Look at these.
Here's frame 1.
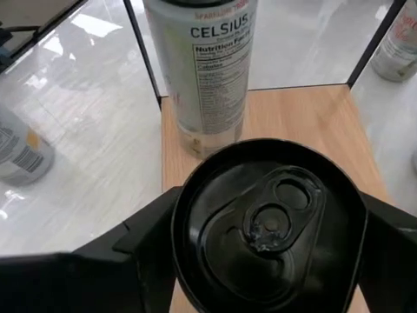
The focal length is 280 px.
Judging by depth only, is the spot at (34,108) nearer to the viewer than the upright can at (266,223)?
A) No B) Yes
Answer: A)
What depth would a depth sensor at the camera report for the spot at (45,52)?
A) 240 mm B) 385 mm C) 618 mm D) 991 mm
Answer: B)
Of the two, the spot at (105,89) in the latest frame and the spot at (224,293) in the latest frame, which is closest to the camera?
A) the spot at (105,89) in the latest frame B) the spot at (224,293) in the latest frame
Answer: B)
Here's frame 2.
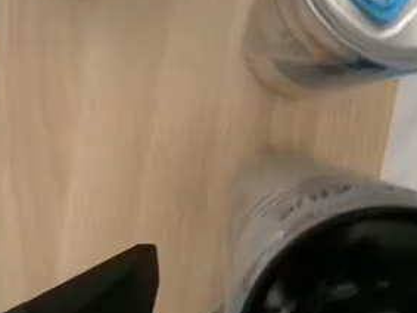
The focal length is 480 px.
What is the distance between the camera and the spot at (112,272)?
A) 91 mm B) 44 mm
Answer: A)
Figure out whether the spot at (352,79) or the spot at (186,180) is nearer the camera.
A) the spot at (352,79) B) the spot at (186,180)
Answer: A)
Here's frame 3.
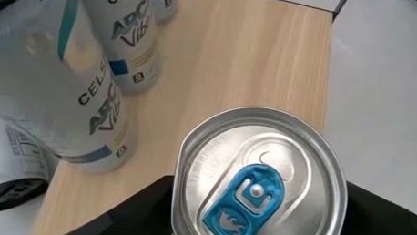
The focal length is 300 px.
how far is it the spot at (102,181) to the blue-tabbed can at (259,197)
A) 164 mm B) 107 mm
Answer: A)
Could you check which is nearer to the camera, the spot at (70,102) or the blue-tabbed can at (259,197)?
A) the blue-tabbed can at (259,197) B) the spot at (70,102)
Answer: A)
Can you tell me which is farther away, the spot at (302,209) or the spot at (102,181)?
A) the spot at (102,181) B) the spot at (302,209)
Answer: A)
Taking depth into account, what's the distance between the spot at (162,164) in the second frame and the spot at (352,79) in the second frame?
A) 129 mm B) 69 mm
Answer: A)
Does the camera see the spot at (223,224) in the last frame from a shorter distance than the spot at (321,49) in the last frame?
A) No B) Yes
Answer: B)
